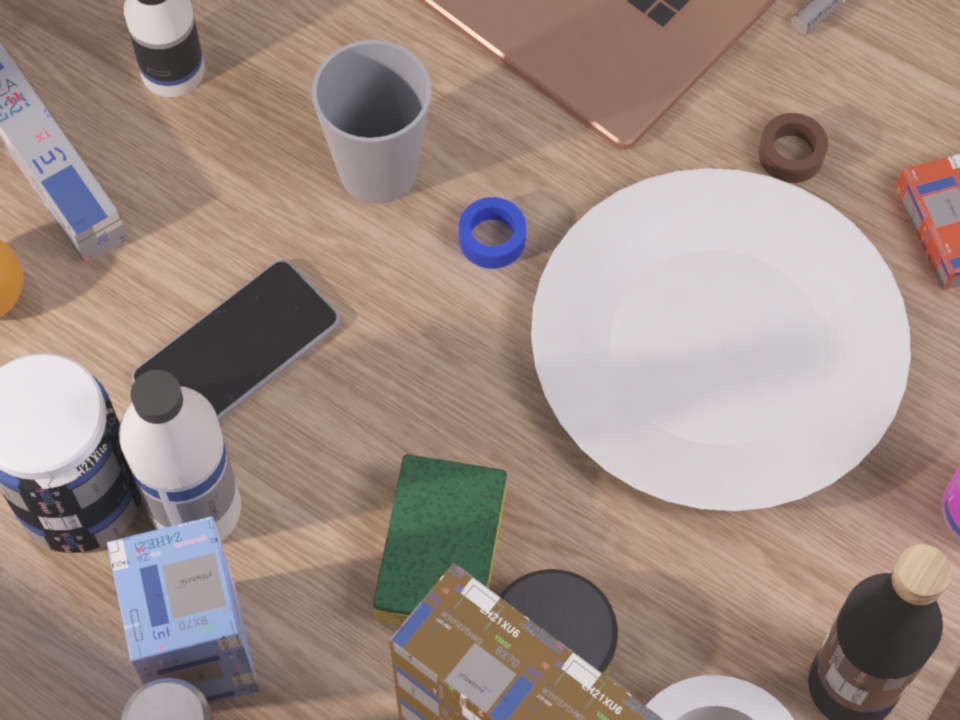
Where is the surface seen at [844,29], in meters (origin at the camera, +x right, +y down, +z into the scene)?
(0.280, -0.254, 1.551)

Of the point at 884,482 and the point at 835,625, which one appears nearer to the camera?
the point at 835,625

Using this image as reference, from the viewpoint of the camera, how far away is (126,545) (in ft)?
4.061

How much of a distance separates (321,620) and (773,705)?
30.4cm

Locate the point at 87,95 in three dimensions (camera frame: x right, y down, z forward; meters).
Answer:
(-0.296, -0.199, 1.524)

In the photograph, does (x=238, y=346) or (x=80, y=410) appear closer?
(x=80, y=410)

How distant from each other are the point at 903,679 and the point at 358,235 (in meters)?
0.513

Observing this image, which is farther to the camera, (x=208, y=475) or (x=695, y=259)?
(x=695, y=259)

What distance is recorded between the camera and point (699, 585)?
1.363 metres

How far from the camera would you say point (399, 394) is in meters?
1.421

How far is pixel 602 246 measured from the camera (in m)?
1.454

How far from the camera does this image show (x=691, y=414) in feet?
4.630

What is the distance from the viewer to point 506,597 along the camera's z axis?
52.07 inches

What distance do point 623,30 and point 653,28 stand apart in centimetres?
2.3

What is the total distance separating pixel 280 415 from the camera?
55.68 inches

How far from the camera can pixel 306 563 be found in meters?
1.369

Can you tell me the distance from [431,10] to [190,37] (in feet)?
0.637
